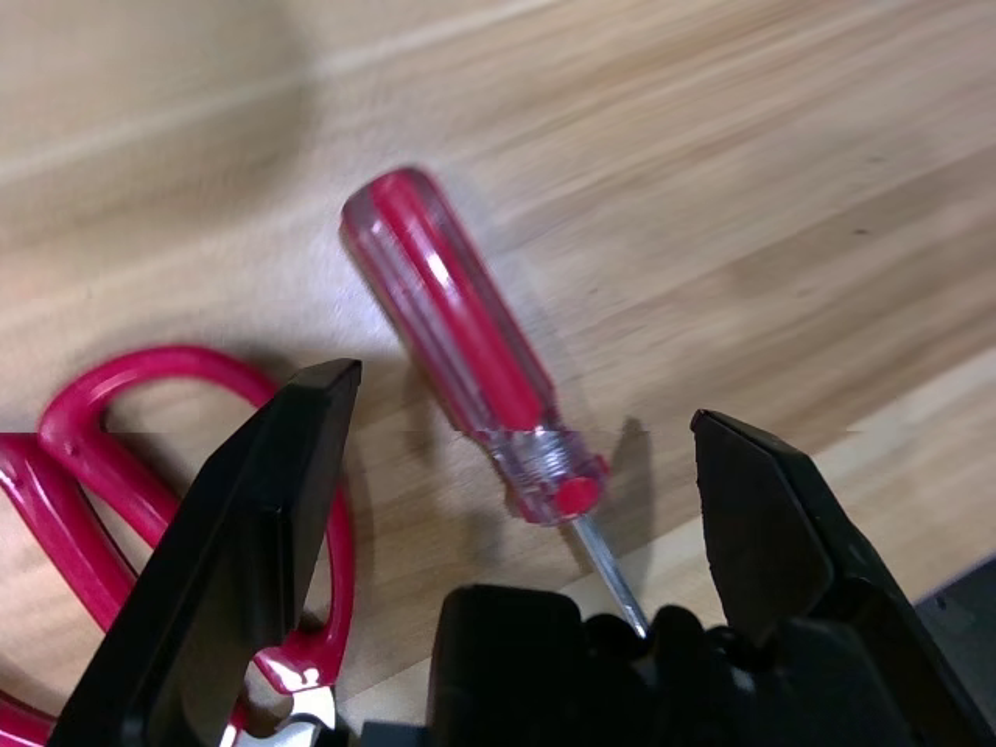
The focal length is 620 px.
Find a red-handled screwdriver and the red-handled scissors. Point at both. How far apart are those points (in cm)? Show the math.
Red-handled screwdriver: at (467, 350), depth ≈ 12.6 cm
Red-handled scissors: at (140, 452), depth ≈ 13.5 cm
Difference in the image plane ≈ 7.5 cm
Depth difference = 13.5 − 12.6 = 0.9 cm
Straight-line distance = √(difference in the image plane² + depth difference²) = √(7.5² + 0.9²) = 7.6 cm
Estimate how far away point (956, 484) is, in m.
0.176
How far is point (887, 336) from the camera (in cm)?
17.1
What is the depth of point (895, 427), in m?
0.171
